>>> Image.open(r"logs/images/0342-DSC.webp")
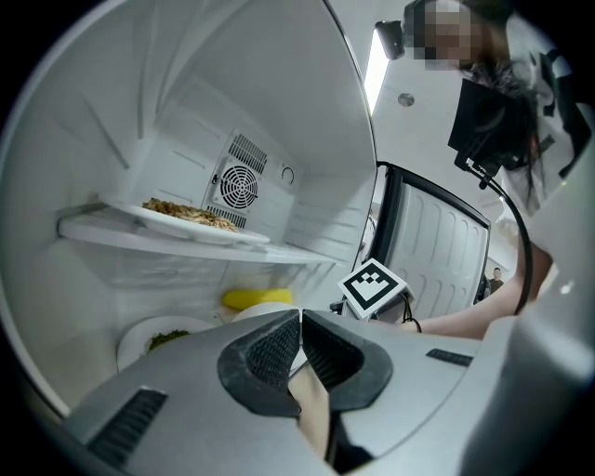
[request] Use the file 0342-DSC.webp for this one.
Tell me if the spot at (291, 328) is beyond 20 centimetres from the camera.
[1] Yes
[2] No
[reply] 2
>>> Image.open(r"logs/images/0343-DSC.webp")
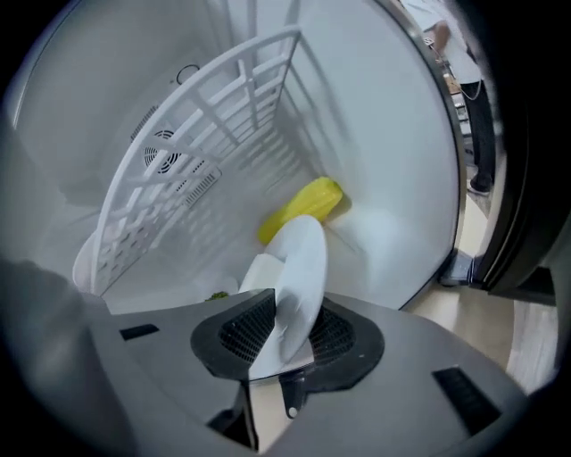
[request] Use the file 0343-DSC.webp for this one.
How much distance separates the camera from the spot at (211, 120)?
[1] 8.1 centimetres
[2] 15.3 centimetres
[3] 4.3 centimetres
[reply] 1
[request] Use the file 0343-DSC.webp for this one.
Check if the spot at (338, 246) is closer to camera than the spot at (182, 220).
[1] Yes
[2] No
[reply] 1
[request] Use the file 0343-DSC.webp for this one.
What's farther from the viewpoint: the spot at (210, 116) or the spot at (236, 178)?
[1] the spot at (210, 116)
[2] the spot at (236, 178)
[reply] 2
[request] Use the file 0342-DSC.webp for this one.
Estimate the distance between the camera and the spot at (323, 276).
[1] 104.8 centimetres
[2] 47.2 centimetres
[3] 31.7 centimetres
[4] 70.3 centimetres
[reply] 3
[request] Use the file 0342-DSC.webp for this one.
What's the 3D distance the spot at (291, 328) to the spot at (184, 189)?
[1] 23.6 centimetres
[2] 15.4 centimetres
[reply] 1
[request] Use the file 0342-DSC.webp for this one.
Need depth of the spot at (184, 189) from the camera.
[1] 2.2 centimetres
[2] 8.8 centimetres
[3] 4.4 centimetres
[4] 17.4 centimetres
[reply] 4
